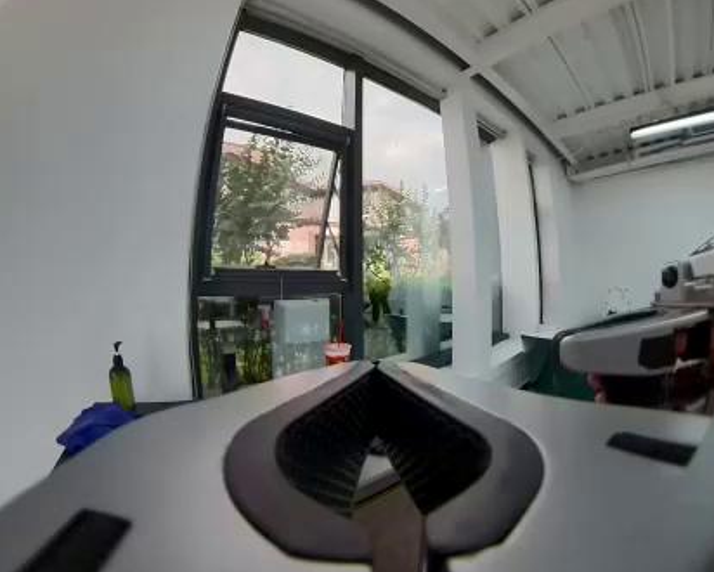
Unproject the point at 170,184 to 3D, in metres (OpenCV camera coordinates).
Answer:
(-0.600, -0.299, 0.697)

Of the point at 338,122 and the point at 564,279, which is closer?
the point at 338,122

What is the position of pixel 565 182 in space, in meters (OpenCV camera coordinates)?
(3.146, -1.443, 3.029)

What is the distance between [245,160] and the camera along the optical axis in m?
1.12

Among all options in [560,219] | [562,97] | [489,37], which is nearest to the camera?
[489,37]

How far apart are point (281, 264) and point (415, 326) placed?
3.526 ft

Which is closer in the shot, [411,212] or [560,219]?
[411,212]

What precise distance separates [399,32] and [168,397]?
7.118 feet

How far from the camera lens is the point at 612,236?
275.2 cm

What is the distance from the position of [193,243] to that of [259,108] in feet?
2.35

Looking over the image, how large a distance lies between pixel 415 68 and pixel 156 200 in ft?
5.95

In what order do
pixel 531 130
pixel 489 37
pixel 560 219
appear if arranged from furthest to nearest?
pixel 560 219, pixel 531 130, pixel 489 37

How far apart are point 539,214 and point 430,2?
8.384 ft

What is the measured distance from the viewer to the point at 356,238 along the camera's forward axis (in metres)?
1.33

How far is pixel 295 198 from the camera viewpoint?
1.28 m

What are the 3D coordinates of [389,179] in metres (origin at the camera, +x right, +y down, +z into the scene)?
(0.215, -0.720, 1.655)

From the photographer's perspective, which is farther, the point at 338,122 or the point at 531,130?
the point at 531,130

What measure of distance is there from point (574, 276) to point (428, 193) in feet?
9.20

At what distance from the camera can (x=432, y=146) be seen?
191.6 cm

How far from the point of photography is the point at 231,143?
107.4 cm

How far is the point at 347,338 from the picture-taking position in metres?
1.40

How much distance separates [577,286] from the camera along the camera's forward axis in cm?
310.2

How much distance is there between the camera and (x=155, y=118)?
63.6 cm
